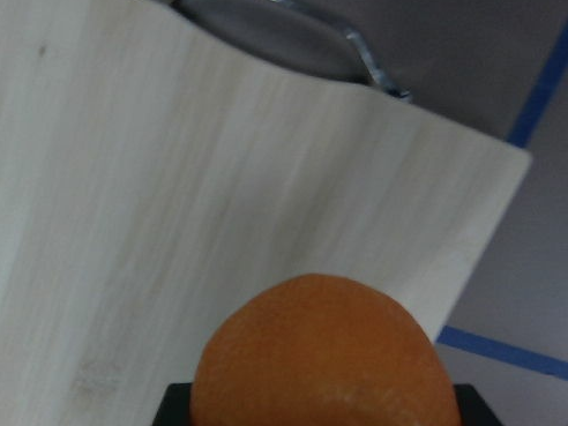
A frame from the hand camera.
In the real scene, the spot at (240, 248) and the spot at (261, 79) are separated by 3 inches, point to point.
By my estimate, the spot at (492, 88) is 10 inches from the camera.
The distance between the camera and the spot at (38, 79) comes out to 8 inches.
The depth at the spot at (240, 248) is 10 inches.
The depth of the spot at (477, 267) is 11 inches.
